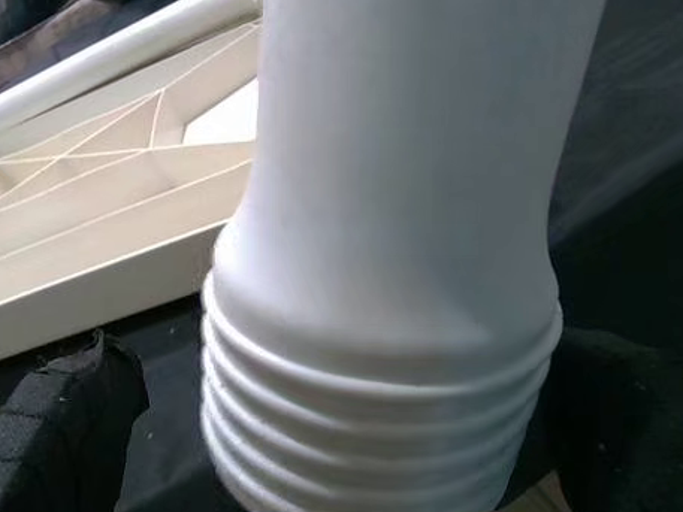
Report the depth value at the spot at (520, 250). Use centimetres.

Roughly 7.2cm.

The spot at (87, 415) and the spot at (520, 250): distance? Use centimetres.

Roughly 5.8cm.

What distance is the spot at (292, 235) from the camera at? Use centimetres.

Roughly 6.9cm.

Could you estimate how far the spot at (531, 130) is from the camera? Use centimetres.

Roughly 6.6cm.

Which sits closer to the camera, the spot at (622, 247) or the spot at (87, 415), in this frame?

The spot at (87, 415).

